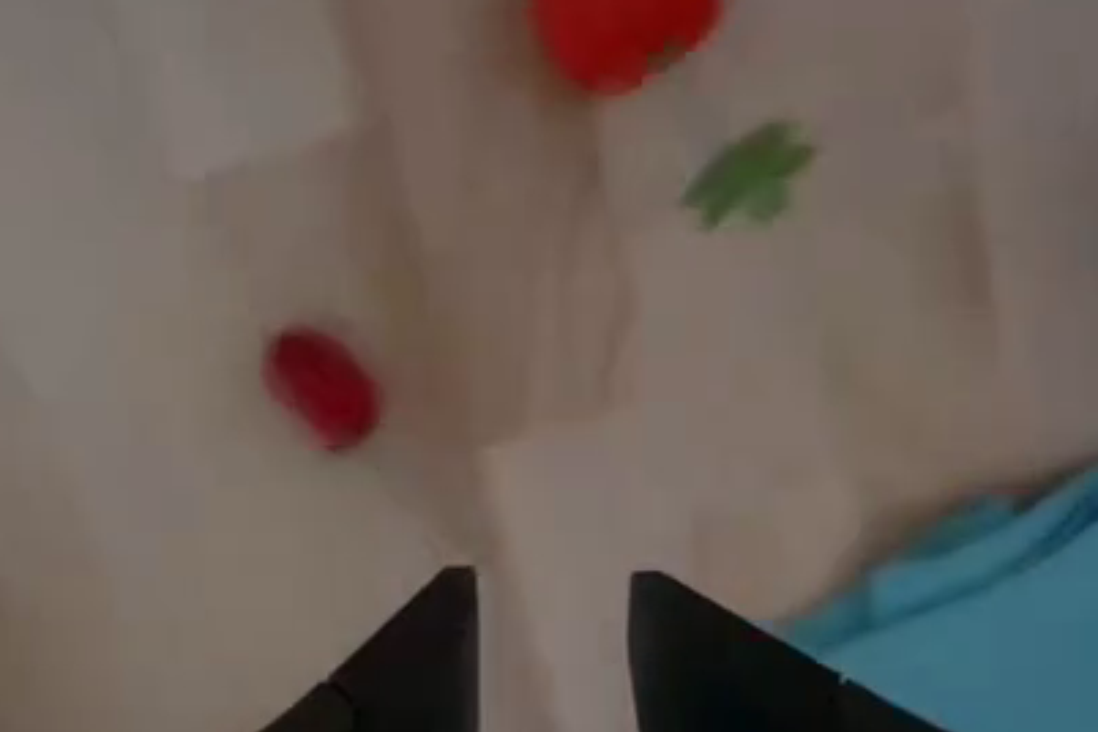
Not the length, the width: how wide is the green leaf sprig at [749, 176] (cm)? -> Around 2.1 cm
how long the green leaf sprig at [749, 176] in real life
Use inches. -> Around 1.3 in
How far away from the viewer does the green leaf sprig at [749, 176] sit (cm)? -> Around 21.0 cm
